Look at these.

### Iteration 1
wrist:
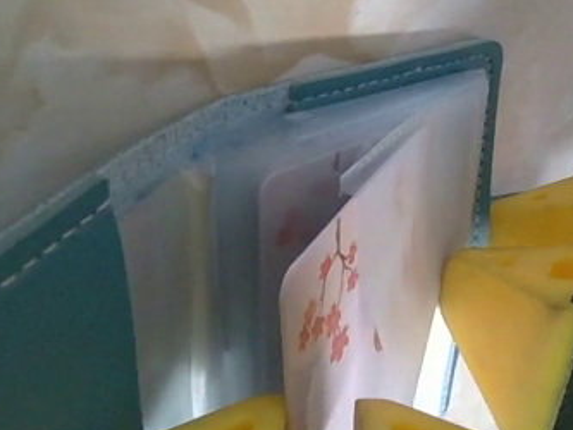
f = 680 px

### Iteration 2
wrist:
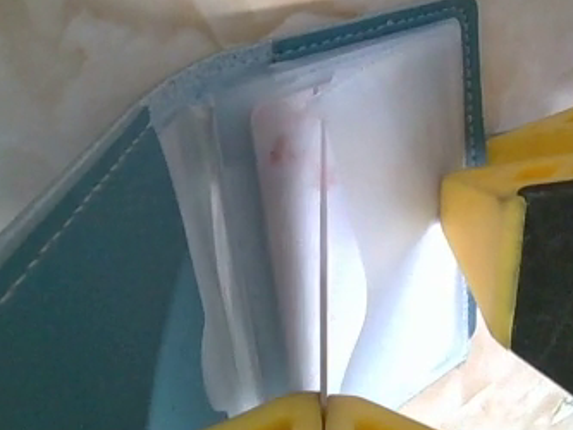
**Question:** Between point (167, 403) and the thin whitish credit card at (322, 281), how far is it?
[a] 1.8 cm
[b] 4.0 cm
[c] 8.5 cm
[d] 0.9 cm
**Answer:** b

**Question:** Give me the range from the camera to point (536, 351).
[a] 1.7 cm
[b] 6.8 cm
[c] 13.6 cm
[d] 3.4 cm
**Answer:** c

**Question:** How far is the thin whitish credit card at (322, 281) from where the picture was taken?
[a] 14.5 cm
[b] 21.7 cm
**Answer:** a

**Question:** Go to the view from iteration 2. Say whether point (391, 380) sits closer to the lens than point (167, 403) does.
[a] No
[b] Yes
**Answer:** a

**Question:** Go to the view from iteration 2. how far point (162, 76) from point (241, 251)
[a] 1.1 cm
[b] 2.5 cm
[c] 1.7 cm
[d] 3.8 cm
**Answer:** d

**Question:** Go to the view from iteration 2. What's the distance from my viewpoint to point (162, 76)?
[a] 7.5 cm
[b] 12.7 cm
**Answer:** b

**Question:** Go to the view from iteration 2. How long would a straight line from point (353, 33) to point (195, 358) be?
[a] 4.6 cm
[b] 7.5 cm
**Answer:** b

